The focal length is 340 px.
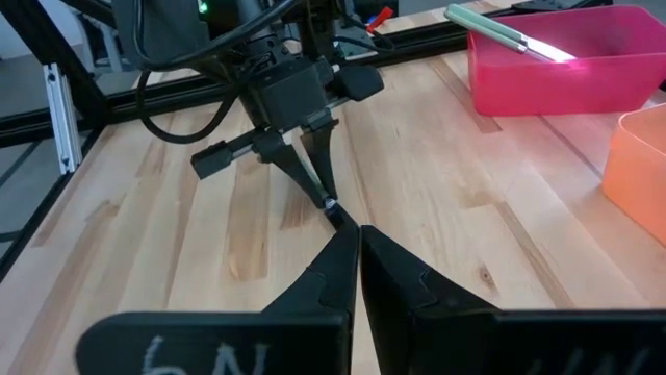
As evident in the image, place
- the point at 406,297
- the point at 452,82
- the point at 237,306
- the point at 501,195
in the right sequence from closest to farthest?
1. the point at 406,297
2. the point at 237,306
3. the point at 501,195
4. the point at 452,82

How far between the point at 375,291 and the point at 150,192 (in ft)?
1.26

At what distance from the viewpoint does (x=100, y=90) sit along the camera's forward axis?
51.5cm

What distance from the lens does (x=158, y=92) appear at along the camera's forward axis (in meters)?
0.55

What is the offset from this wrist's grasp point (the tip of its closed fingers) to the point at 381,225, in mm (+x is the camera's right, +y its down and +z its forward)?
(36, 17, 199)

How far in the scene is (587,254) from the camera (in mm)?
255

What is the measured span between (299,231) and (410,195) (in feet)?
0.37

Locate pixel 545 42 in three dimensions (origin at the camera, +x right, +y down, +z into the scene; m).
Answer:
(0.271, -0.180, 0.423)

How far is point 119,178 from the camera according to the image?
0.43m

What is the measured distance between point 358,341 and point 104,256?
0.27 m

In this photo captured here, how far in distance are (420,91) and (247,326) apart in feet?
1.52

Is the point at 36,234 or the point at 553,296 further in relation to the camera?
the point at 36,234

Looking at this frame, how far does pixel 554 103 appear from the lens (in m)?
0.36

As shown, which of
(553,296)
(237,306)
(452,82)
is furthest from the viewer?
(452,82)

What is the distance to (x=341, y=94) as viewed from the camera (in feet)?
1.03

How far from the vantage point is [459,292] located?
6.7 cm

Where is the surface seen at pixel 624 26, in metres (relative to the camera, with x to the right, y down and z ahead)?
(0.339, -0.183, 0.387)

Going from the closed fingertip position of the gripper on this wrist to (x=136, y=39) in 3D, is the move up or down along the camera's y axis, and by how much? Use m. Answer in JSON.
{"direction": "up", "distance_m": 0.110}

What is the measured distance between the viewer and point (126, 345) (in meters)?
0.03

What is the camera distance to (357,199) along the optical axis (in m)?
0.34

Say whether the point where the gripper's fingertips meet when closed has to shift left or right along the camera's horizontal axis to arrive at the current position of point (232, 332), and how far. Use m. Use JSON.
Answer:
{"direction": "left", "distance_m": 0.020}

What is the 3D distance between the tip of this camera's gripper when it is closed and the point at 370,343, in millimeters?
158

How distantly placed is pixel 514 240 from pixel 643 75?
222 mm

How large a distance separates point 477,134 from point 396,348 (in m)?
0.35

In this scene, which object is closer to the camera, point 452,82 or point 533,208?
point 533,208

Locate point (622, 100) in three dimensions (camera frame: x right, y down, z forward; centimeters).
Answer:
(30.4, -8.9, 34.9)

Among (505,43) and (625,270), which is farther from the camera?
(505,43)
